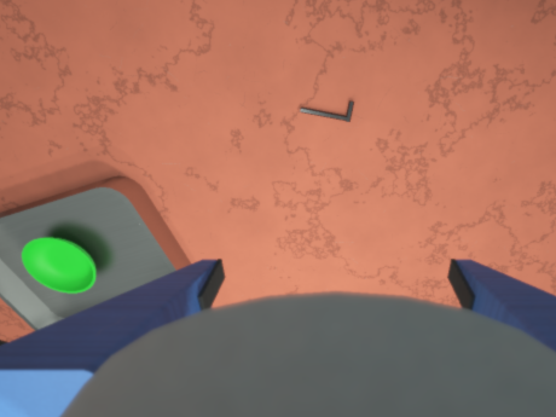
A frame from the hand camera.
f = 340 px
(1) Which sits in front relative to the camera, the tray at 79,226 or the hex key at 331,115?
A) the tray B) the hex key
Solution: B
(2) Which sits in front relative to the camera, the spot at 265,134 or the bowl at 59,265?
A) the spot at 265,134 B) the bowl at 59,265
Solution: A
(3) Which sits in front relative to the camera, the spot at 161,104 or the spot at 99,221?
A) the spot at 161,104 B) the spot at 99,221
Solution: A
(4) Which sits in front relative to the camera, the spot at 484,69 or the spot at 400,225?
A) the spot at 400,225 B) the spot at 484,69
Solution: B
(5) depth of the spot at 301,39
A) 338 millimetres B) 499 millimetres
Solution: A
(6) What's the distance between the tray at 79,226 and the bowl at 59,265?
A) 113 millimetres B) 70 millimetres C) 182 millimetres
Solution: B
